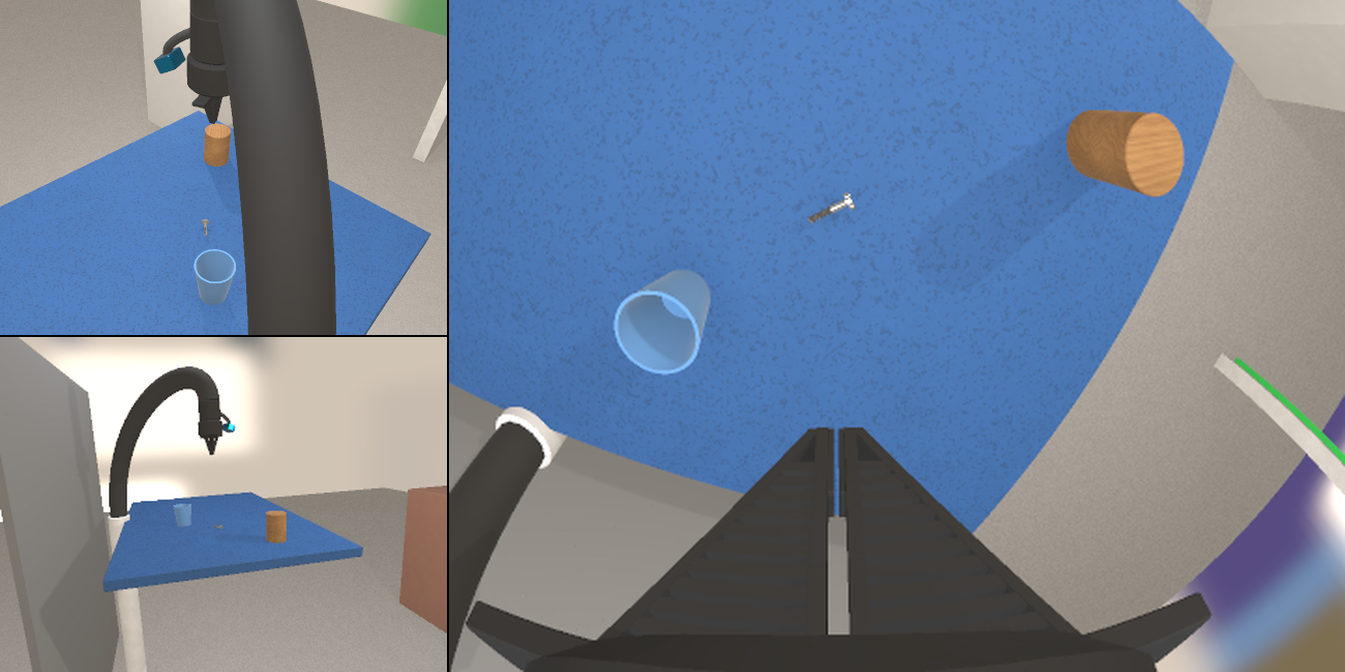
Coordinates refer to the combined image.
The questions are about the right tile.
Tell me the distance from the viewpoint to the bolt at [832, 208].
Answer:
Maybe 322 millimeters.
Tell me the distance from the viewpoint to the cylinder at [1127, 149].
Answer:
Maybe 256 millimeters.
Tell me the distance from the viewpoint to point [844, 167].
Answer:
Maybe 318 millimeters.
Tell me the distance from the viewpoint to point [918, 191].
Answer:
Maybe 336 millimeters.
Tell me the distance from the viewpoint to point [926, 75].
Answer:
Maybe 293 millimeters.
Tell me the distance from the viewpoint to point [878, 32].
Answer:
Maybe 271 millimeters.
